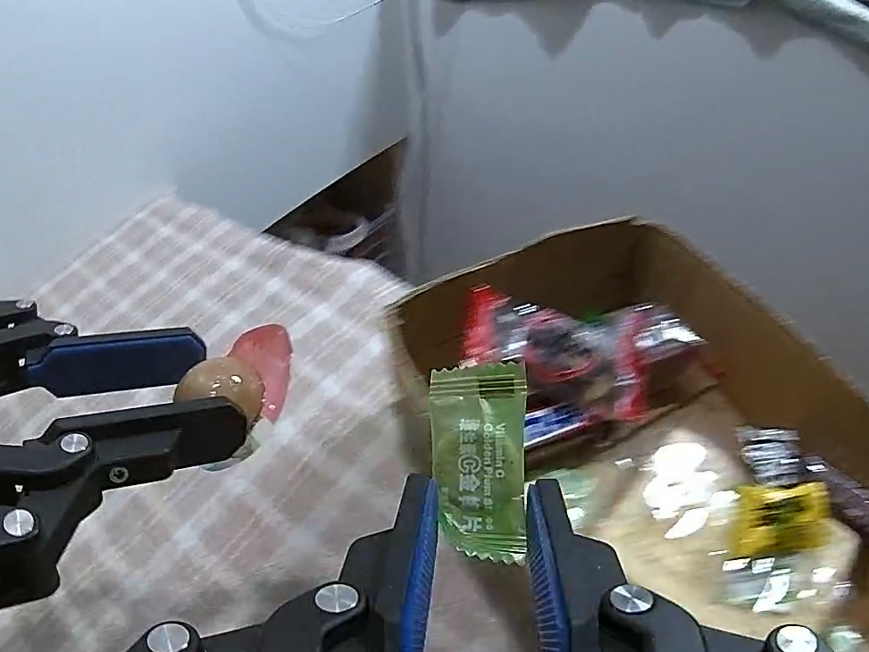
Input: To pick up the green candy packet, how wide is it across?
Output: About 2.1 centimetres across.
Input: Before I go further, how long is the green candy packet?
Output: It measures roughly 4.6 centimetres.
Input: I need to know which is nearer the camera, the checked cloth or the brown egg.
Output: The brown egg, by the look of it.
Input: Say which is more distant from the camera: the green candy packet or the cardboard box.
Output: The cardboard box is the more distant one.
